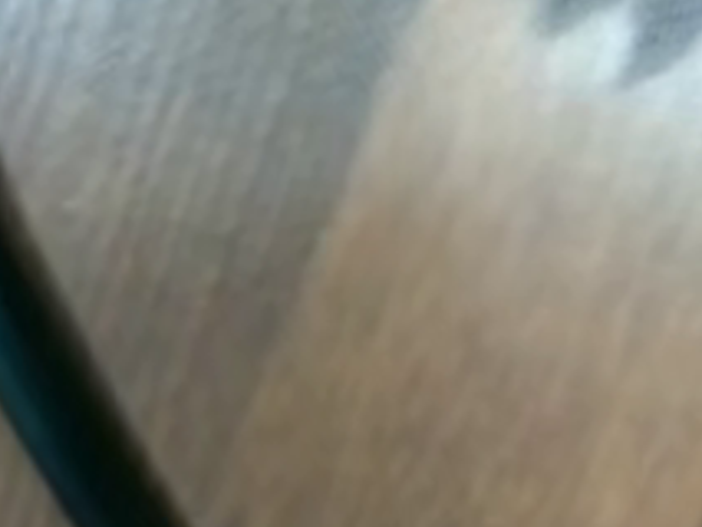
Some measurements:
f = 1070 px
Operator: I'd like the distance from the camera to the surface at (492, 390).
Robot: Roughly 5.2 in from the viewpoint.
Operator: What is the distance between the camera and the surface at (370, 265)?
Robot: Estimated at 5.2 in.
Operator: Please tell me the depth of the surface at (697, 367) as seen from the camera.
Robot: That's 5.2 in.
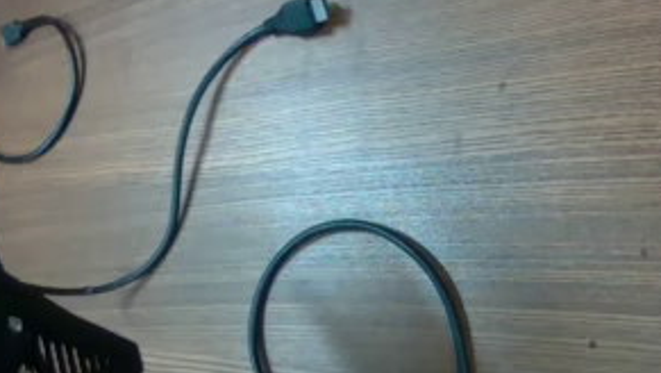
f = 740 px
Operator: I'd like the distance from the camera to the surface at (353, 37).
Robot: Roughly 17.7 in from the viewpoint.
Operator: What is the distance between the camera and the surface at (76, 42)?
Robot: Estimated at 23.7 in.
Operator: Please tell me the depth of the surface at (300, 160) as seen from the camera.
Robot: That's 17.9 in.
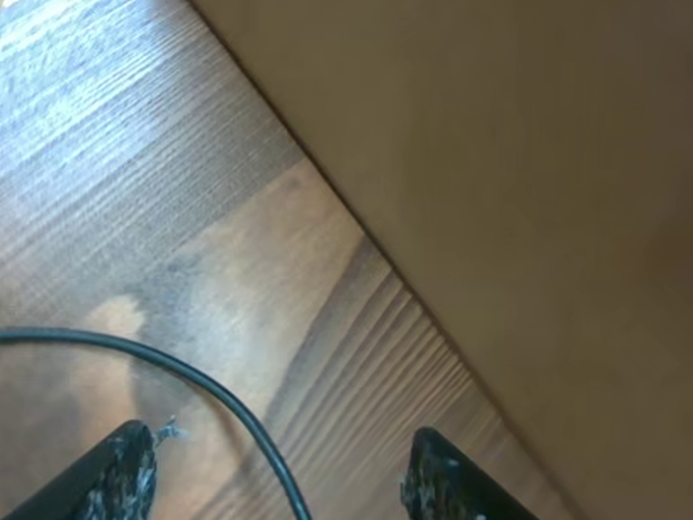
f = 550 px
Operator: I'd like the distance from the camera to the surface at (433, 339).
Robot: Roughly 11.9 in from the viewpoint.
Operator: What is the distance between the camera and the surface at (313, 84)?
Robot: Estimated at 9.7 in.
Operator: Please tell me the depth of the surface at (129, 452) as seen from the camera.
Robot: That's 3.1 in.
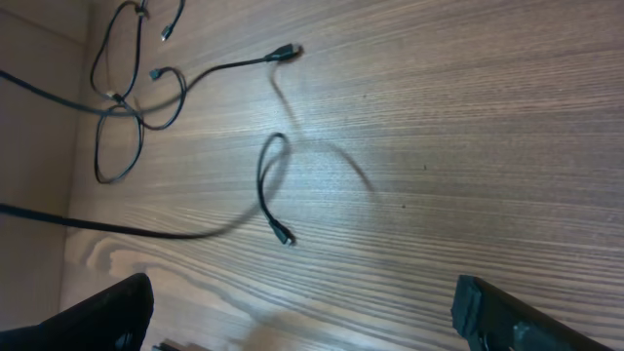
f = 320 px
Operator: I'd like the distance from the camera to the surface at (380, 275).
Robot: Roughly 14.0 in from the viewpoint.
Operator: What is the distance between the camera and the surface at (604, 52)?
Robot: Estimated at 10.8 in.
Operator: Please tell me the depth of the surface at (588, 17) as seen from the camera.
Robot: That's 11.1 in.
